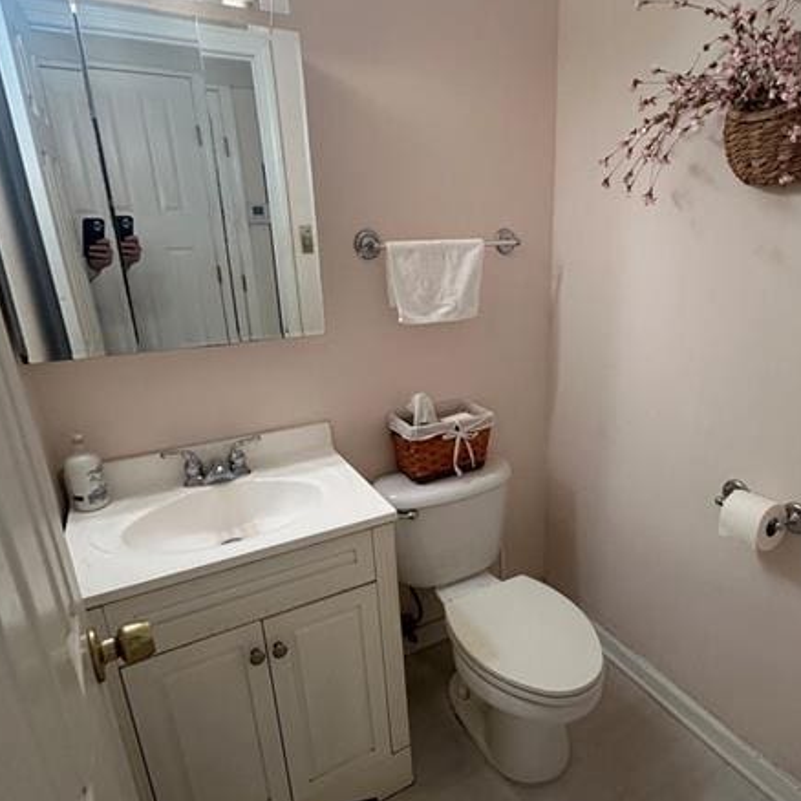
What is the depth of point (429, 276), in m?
1.604
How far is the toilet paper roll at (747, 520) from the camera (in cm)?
134.9
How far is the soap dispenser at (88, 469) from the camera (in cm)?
132.4
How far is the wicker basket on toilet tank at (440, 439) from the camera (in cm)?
167.6
